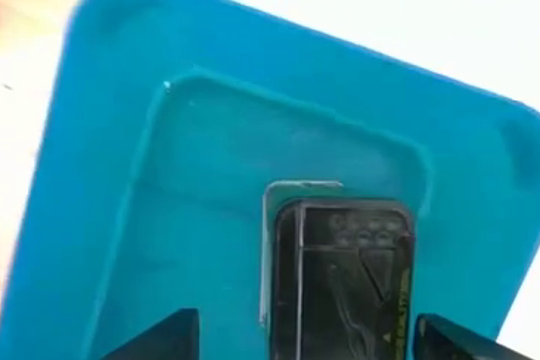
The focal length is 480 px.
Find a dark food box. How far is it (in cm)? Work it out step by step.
Location: (340, 320)
Endpoints: (267, 320), (406, 323)
Span in pixels = √((406 - 267)² + (323 - 320)²) = 139 px
Actual span ≈ 3.1 cm
Distance = focal length · actual span / span in pixels = 480 · 3.1 / 139 = 10.7 cm
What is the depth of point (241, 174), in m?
0.187
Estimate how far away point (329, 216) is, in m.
0.103
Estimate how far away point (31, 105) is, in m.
0.183
